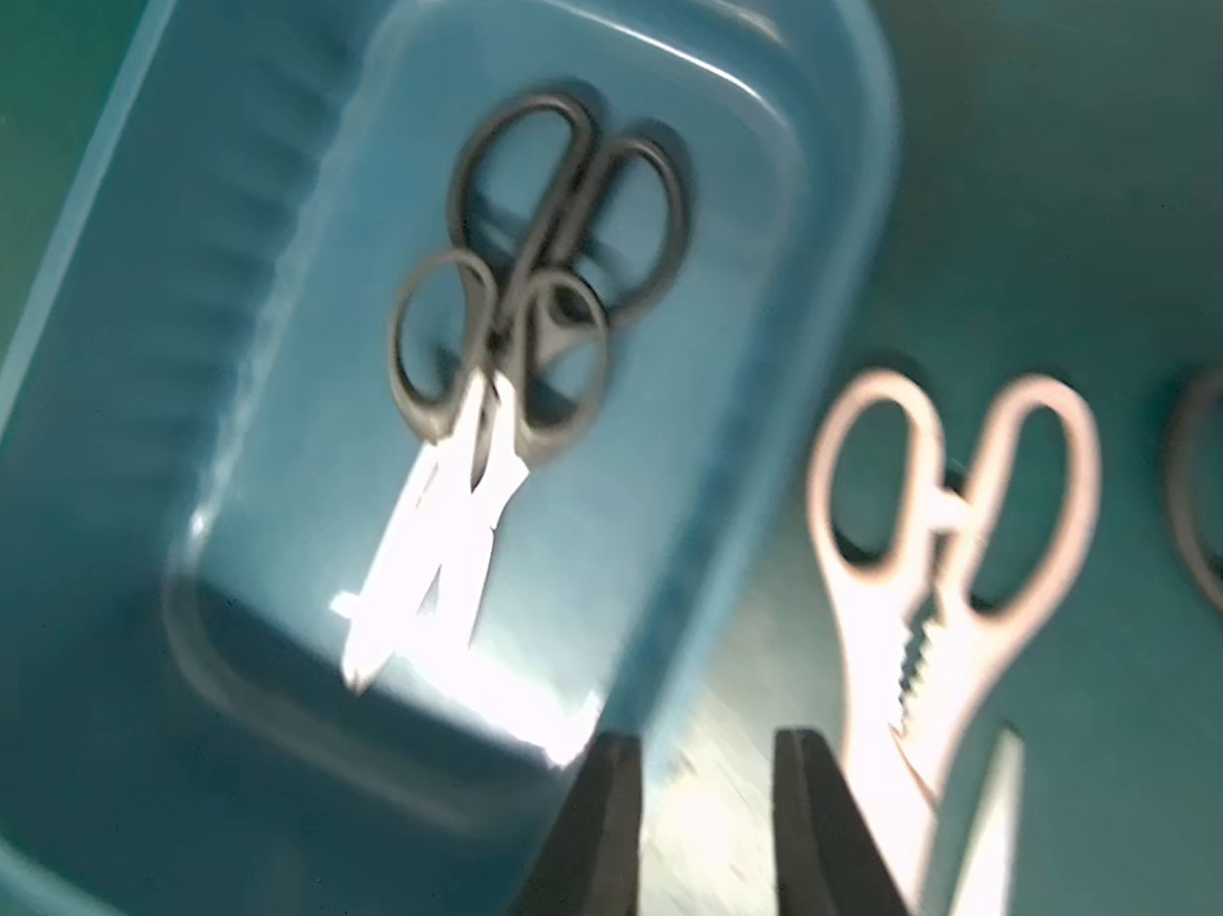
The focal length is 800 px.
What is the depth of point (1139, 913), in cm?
21.9
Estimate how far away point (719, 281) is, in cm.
22.8
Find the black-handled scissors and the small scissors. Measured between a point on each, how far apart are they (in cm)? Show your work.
Black-handled scissors: pixel (539, 310), depth ≈ 22.4 cm
Small scissors: pixel (902, 720), depth ≈ 22.4 cm
Gap across the image ≈ 14.8 cm
Depth gap = 22.4 - 22.4 = 0.0 cm
Straight-line distance = √(gap across the image² + depth gap²) = √(14.8² + 0.0²) = 14.8 cm
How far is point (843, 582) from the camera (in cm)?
22.6
